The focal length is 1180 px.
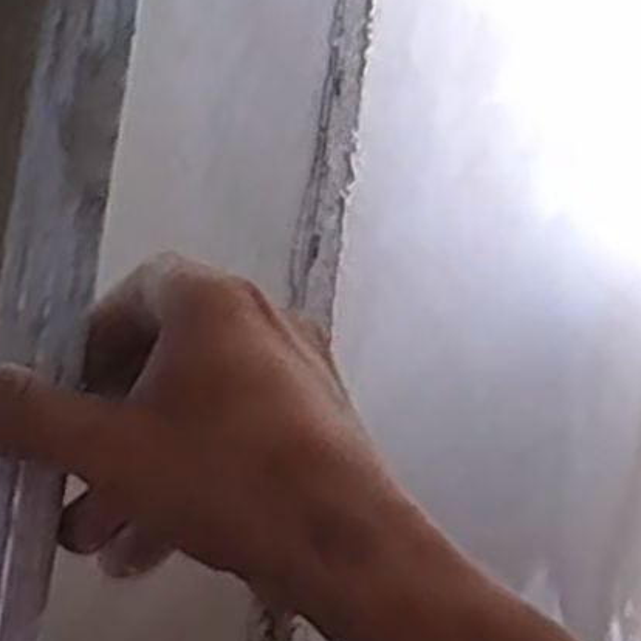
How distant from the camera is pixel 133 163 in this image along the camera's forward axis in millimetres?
416

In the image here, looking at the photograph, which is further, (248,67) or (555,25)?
(555,25)

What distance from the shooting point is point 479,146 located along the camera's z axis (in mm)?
782

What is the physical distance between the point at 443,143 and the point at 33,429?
0.461 metres

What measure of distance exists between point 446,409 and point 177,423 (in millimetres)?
478

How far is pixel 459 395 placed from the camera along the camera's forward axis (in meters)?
0.790

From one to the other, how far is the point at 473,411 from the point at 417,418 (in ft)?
0.234

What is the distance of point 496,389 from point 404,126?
8.48 inches

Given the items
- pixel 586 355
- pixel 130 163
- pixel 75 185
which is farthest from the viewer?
pixel 586 355

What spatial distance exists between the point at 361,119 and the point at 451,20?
0.365ft

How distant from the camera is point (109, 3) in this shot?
370 mm

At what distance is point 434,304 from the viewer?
75.9 centimetres

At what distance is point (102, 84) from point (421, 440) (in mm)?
436

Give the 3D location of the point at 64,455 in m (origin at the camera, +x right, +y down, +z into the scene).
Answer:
(-0.071, 0.037, 0.329)

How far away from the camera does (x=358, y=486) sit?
30.7 cm

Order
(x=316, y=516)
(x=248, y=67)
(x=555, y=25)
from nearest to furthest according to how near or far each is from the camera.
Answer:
(x=316, y=516), (x=248, y=67), (x=555, y=25)

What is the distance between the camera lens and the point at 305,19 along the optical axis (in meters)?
0.521

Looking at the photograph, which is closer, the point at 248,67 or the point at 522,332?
the point at 248,67

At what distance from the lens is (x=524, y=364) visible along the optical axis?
2.833ft

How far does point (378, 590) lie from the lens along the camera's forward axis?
30.1 cm

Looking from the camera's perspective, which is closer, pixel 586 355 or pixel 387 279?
pixel 387 279

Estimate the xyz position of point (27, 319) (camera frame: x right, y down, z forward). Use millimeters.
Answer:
(-87, 0, 356)

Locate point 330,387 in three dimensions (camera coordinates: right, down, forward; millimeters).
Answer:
(3, 19, 339)
